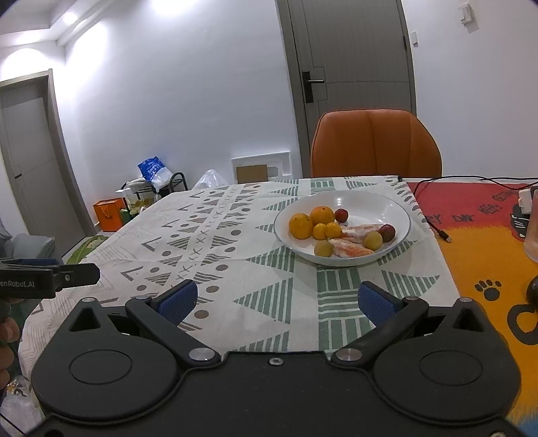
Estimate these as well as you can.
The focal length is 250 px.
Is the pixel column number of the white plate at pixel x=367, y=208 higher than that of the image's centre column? yes
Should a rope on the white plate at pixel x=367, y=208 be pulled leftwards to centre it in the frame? yes
